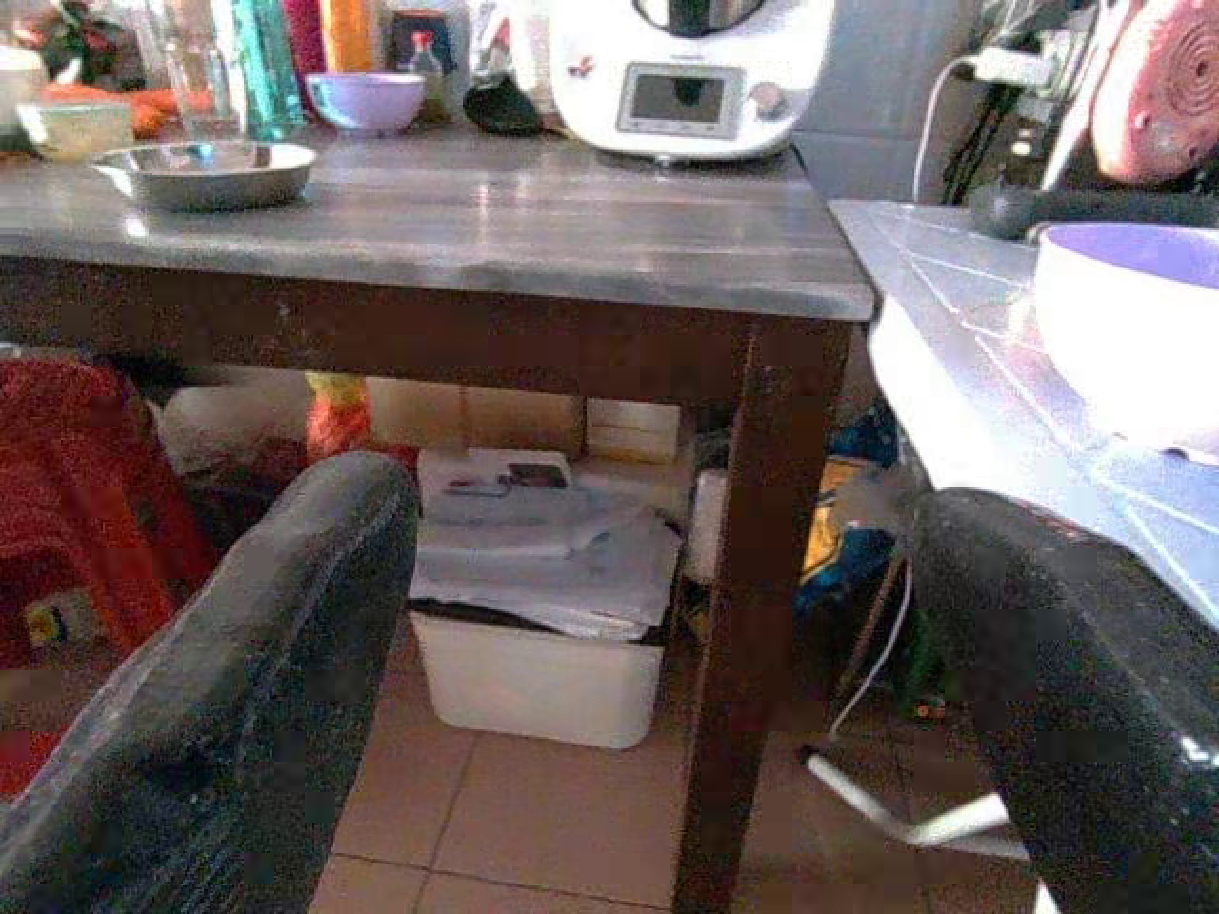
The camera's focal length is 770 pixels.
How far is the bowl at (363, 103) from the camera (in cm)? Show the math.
Physical size ~ 12.2 cm
Edge pixels: (315, 103), (421, 103)
Size in the image = 421 - 315 = 106 px
Distance = focal length * physical size / size in the image = 770 * 12.2 / 106 = 88.6 cm
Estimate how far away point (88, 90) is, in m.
0.895
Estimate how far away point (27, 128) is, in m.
0.693
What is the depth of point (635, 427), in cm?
108.4
